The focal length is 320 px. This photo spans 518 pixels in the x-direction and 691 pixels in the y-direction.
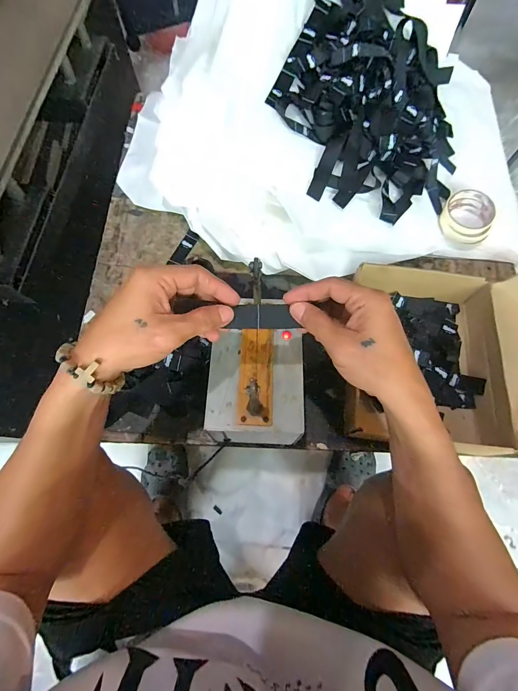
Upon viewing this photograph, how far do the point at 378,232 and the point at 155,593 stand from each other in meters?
0.665

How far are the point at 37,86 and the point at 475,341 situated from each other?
0.803 m

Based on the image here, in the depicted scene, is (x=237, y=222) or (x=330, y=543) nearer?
(x=330, y=543)

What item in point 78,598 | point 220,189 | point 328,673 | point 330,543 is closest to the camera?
point 328,673

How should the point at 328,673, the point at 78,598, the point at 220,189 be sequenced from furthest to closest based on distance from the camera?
1. the point at 220,189
2. the point at 78,598
3. the point at 328,673

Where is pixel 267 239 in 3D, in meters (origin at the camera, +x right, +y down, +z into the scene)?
(0.015, -0.187, 0.558)

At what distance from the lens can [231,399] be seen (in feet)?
1.224

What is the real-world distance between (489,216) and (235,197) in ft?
1.497

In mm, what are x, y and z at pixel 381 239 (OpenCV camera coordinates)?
(207, -179, 537)

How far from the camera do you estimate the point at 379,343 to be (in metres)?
0.257

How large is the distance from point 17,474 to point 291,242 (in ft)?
1.588

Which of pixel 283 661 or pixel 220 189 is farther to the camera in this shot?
pixel 220 189

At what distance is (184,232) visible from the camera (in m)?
0.608

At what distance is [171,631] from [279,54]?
83.1cm

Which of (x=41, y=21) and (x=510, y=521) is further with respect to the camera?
(x=510, y=521)

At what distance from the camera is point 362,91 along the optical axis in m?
0.526

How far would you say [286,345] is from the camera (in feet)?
1.315

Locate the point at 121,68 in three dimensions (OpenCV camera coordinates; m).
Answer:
(-0.442, -0.890, 1.020)

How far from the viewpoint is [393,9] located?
22.45 inches

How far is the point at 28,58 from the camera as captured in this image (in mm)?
495

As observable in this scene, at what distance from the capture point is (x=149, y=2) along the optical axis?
1.032 meters

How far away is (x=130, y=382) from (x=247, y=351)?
0.209 meters

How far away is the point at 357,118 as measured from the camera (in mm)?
507
